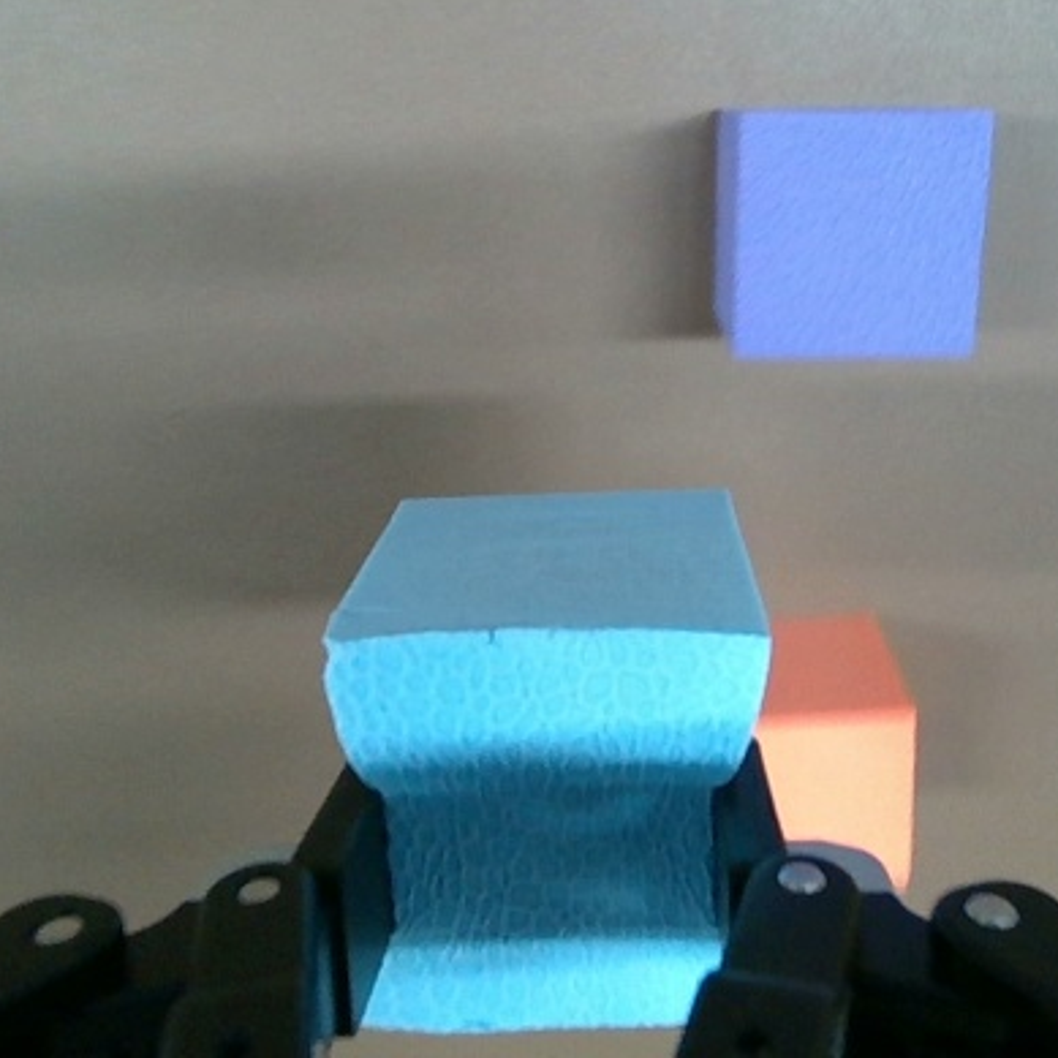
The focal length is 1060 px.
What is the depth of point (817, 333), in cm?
25.2
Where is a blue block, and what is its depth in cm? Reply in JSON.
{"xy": [545, 678], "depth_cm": 13.8}
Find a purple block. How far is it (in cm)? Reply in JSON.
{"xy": [852, 213], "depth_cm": 24.4}
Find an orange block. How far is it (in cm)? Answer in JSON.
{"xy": [833, 732], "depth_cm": 29.3}
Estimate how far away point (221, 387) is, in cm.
32.0
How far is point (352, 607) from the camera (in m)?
0.146
